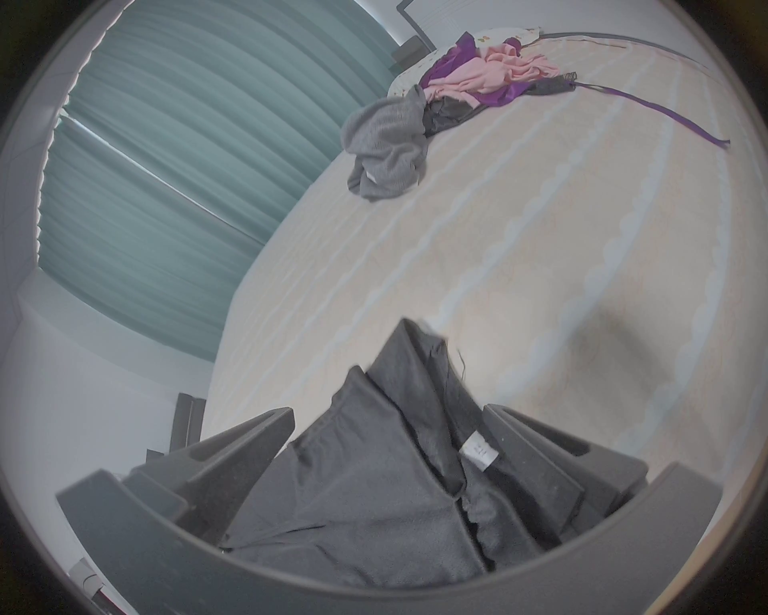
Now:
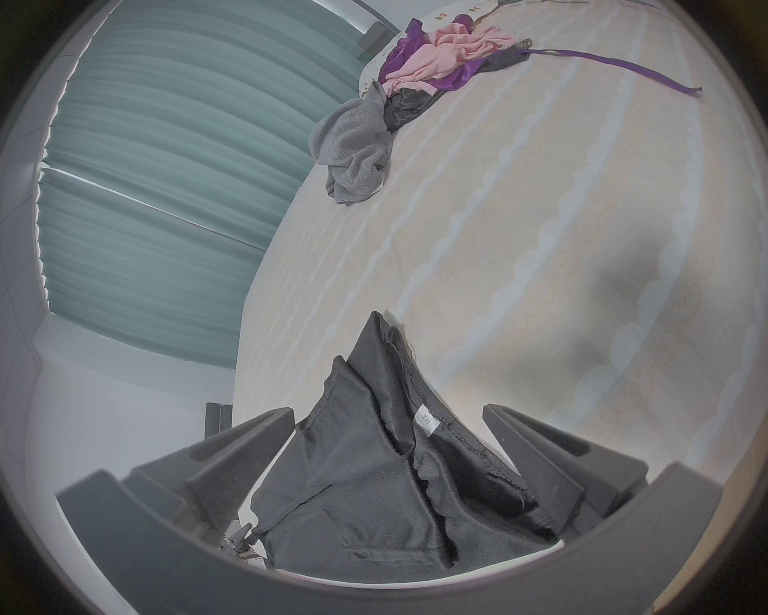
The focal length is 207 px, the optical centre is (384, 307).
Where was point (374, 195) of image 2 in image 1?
[406, 193]
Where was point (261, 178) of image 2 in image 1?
[272, 169]
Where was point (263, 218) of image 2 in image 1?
[267, 211]
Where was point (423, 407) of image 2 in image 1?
[475, 436]
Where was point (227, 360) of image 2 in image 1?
[206, 352]
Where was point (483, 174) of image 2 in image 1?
[541, 185]
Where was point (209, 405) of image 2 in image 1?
[181, 396]
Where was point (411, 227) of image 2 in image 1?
[455, 228]
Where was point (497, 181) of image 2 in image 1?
[556, 194]
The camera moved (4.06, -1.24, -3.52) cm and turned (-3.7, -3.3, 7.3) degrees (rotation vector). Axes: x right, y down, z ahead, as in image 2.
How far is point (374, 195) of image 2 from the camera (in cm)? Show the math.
Same point in image 1: (406, 193)
Lens distortion: too large to triangulate
Depth ~ 30.3 cm
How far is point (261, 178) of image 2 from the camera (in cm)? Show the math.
Same point in image 1: (272, 169)
Lens distortion: too large to triangulate
Depth ~ 113.9 cm
